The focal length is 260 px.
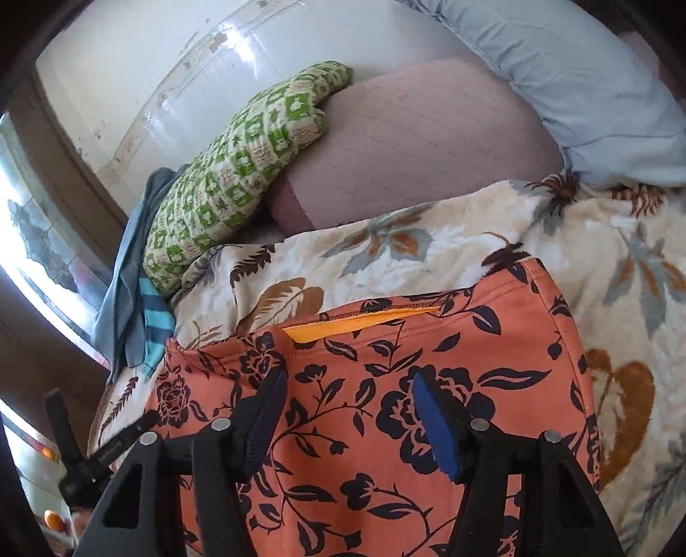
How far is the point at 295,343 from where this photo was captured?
0.814 ft

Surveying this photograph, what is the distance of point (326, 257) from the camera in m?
0.373

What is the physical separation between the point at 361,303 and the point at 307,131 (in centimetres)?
26.6

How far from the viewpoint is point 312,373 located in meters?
0.219

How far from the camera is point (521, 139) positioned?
0.265 metres

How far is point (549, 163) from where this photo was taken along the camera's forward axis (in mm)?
264

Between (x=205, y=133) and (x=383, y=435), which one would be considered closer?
(x=383, y=435)

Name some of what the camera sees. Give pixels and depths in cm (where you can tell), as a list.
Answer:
- mauve cushion [407,142]: 33.3 cm
- bright orange strip [360,324]: 24.1 cm
- pale blue pillow [579,86]

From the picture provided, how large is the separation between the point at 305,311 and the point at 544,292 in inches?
10.09

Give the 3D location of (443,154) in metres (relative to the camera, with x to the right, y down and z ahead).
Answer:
(0.140, -0.217, 0.326)

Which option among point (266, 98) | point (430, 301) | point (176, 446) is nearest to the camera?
point (176, 446)

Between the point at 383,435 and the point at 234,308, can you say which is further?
the point at 234,308

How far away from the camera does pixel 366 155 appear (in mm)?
361

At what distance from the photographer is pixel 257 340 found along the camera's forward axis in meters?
0.245

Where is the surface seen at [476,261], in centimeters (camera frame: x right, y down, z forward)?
(12.6, -4.0, 23.5)

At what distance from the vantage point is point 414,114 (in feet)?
1.018

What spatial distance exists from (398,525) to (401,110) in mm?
475

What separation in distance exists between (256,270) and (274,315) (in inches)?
4.85
